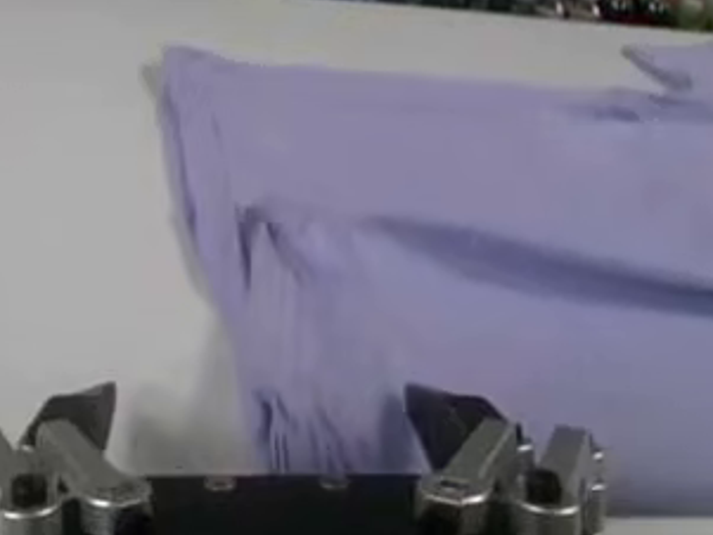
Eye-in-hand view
Can you tell me whether the spot at (659, 53) or the spot at (557, 292) is closer to the camera? Return JSON. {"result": "spot at (557, 292)"}
Could you estimate how far the spot at (65, 133) is from the camera (metres)? Return JSON. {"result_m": 0.359}
Less than 2.9 m between the lens and the spot at (612, 22)? Return JSON. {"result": true}
depth from camera for the spot at (401, 245)
Give it in metres. Return JSON. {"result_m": 0.333}
please estimate depth for the spot at (645, 280)
Give it in metres. Return JSON. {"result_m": 0.357}
camera to the spot at (72, 268) distance pls
Give it in metres. Return JSON. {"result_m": 0.284}
Roughly how far is the spot at (659, 53) from the spot at (401, 245) in the actual scene (metres)? Return JSON. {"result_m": 0.365}
What distance separates the spot at (612, 22) from the spot at (65, 133) (metres)? Return JSON. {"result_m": 1.451}
